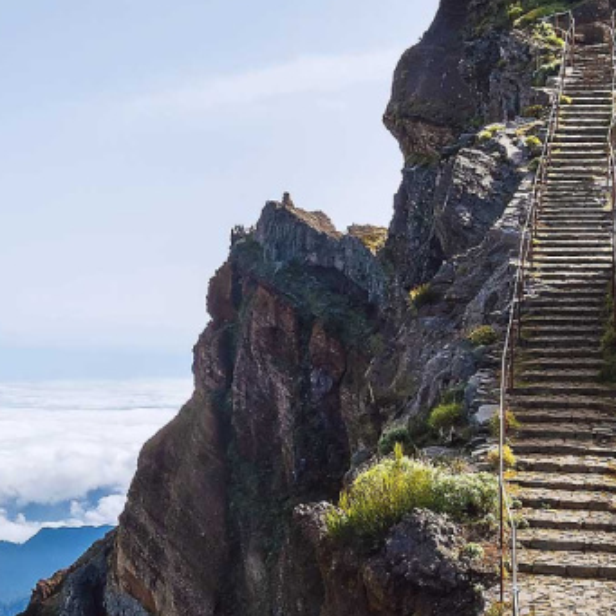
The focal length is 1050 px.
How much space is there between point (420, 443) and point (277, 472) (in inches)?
1170

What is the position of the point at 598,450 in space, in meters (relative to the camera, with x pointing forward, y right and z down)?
(16.05, 4.37, 2.16)

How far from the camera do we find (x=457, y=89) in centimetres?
4195

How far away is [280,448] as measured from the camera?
1862 inches

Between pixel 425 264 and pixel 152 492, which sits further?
pixel 152 492

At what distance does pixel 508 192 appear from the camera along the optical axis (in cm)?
2760

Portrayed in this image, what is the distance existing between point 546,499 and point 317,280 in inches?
1376

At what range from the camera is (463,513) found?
13.8 metres

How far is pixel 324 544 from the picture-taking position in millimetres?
13825

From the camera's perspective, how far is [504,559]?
12414mm

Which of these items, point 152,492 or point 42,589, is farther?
point 42,589

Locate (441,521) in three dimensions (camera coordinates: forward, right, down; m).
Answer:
(13.02, 1.64, 2.64)

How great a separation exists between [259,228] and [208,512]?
599 inches

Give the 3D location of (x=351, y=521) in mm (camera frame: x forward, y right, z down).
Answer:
(13521, 553, 2751)

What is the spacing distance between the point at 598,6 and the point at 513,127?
36.9 feet

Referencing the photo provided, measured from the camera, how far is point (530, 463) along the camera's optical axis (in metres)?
15.6

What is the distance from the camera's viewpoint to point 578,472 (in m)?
15.4

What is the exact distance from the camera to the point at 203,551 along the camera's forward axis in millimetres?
47297

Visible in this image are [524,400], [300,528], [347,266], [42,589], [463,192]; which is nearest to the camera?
[300,528]

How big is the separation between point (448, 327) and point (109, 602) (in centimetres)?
3359

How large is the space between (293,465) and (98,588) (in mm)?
14947

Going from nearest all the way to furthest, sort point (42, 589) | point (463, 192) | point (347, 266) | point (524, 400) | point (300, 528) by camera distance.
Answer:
point (300, 528) < point (524, 400) < point (463, 192) < point (347, 266) < point (42, 589)
